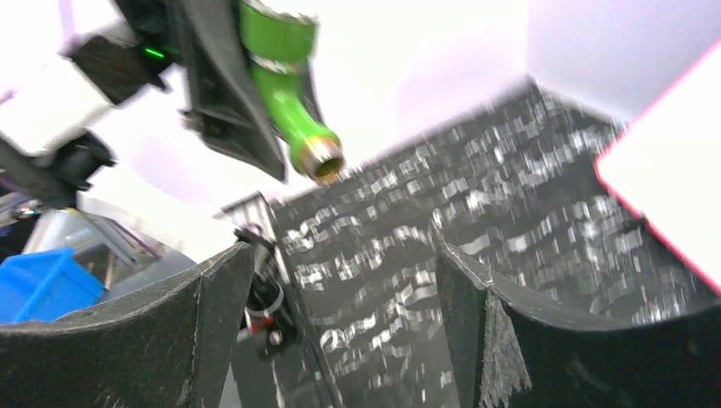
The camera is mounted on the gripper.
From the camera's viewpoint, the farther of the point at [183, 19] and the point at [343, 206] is the point at [343, 206].
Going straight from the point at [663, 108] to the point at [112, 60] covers 70.8 centimeters.
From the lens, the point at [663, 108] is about 55.1 centimeters away.
